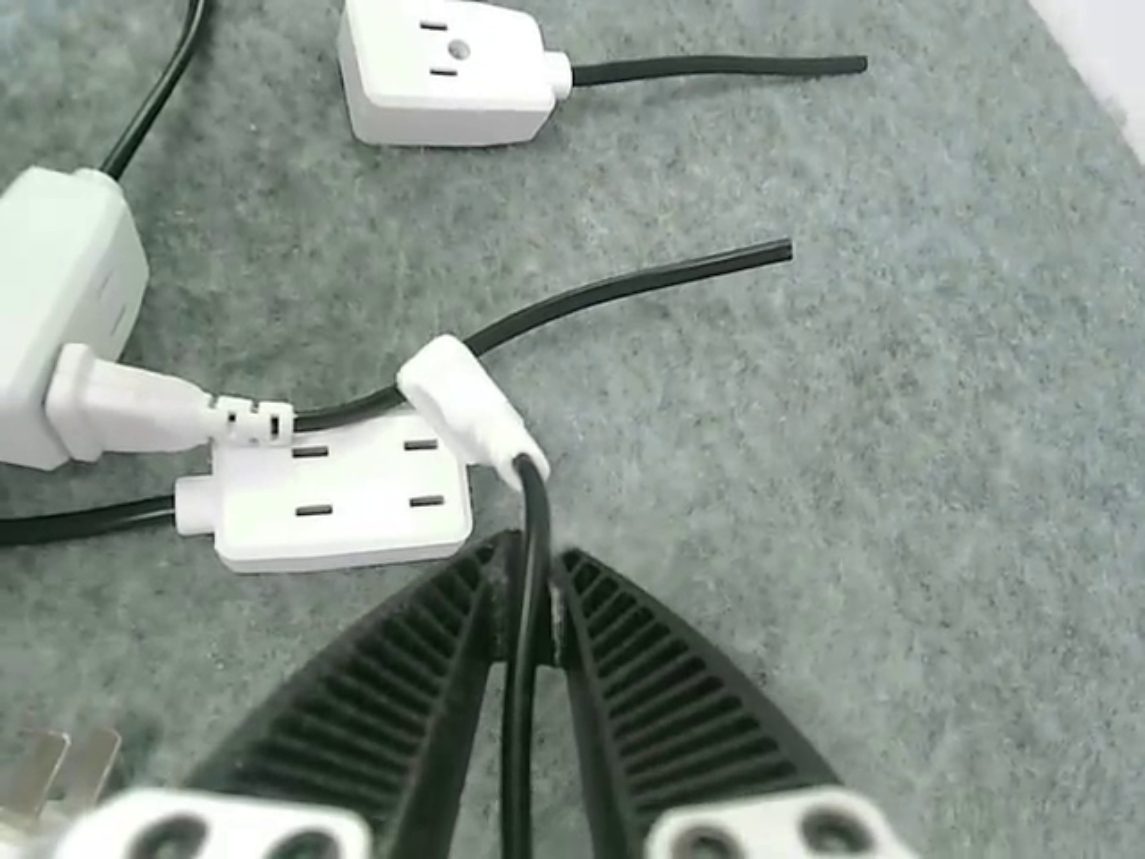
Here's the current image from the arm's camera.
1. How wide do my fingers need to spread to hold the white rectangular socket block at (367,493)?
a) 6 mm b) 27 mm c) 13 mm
b
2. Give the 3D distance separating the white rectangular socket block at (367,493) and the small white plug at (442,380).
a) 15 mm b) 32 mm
b
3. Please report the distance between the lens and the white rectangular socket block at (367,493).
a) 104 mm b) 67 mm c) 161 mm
c
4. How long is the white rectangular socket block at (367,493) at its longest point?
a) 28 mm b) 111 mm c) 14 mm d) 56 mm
d
